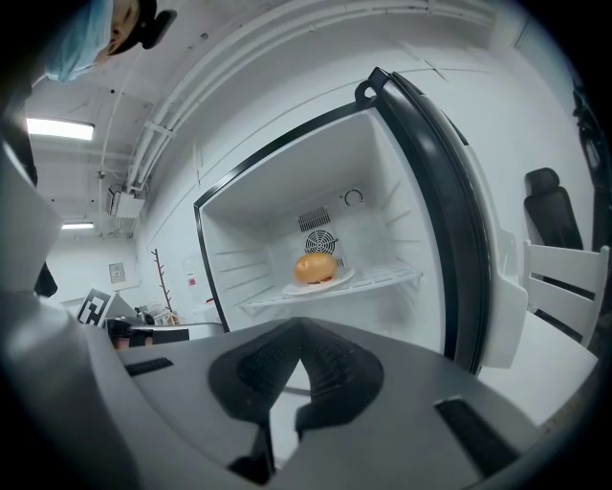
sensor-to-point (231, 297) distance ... 29cm.
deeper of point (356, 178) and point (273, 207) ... Point (273, 207).
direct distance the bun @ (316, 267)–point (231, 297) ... 20cm.
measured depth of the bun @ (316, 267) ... 28cm.
